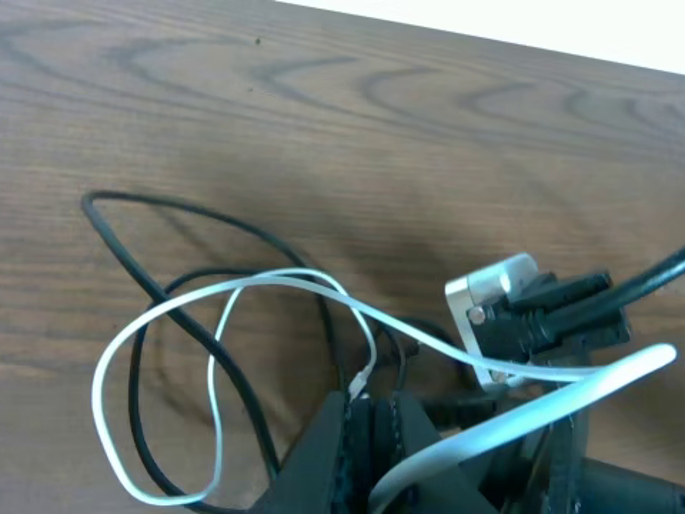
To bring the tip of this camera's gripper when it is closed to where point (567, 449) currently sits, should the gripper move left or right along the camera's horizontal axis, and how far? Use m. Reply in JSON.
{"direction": "right", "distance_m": 0.074}

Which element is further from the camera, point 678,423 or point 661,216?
point 661,216

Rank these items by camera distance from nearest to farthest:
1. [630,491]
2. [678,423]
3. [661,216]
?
[630,491], [678,423], [661,216]

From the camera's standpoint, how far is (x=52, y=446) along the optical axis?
253 millimetres

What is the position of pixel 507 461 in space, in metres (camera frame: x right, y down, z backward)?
(0.055, 0.069, -0.152)

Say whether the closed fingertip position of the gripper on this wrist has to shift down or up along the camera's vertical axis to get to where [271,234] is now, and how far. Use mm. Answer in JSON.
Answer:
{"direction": "up", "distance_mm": 50}

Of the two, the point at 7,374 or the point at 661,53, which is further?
the point at 661,53

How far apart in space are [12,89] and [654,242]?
22.18 inches

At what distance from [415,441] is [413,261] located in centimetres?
29.5

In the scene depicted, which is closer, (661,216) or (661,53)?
(661,216)

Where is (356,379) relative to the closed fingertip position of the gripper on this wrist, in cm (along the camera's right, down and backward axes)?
(0.4, 4.7, -21.2)

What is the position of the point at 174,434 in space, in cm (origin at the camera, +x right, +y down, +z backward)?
(-9.5, 10.1, -26.9)

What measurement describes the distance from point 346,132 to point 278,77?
77mm

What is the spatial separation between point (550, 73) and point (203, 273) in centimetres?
44.8

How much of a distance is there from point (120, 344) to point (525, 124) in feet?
1.366

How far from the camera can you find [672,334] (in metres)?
0.394

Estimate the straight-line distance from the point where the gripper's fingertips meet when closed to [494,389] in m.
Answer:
0.069

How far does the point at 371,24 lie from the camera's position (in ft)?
1.551

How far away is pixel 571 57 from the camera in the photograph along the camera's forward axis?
0.544 meters

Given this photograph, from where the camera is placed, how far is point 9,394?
0.849 ft

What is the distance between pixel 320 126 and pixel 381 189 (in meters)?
0.076

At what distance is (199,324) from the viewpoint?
0.300 meters

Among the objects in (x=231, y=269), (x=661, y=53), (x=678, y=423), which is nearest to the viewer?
(x=231, y=269)

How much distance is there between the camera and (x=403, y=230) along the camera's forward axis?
0.371 meters

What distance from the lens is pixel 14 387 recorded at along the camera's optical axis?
0.261m

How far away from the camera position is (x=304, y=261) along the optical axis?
337mm

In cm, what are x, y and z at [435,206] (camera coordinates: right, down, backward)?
(8.0, -4.3, -39.0)
